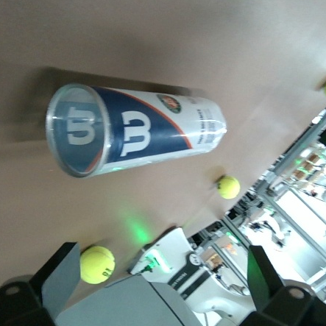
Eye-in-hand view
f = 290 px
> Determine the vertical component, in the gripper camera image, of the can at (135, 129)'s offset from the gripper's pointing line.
Up: 74 mm
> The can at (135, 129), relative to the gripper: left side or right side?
Left
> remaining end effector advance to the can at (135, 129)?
Around 77 mm
